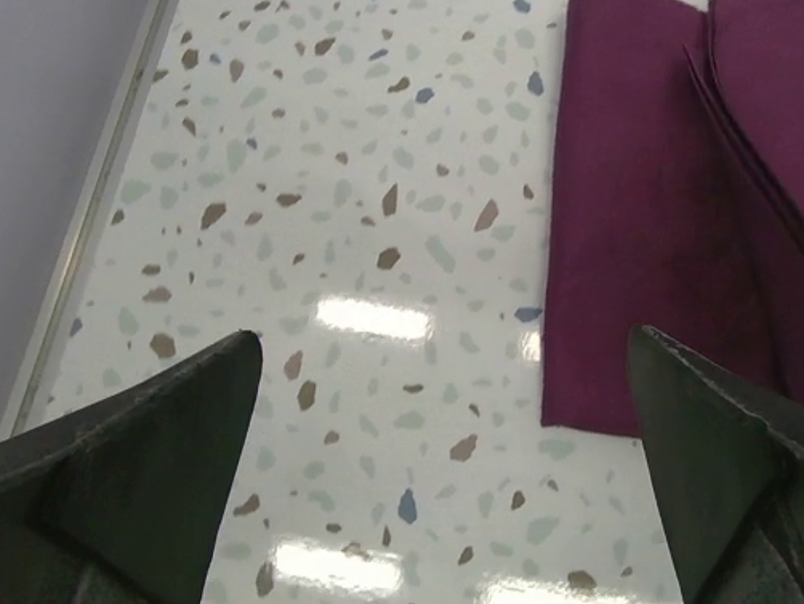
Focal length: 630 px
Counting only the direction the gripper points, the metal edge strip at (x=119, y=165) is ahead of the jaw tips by eleven inches.
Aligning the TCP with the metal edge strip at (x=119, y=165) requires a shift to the left.
